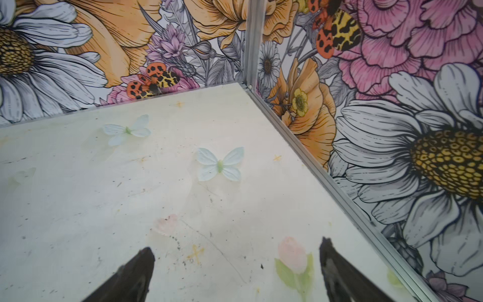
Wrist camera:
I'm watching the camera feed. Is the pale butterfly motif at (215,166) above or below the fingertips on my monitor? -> above
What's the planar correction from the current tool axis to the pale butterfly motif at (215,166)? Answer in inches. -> left 1.6 inches, then down 3.1 inches
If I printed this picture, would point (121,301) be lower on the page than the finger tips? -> yes
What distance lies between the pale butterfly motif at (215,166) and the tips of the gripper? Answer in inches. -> 9.9 inches
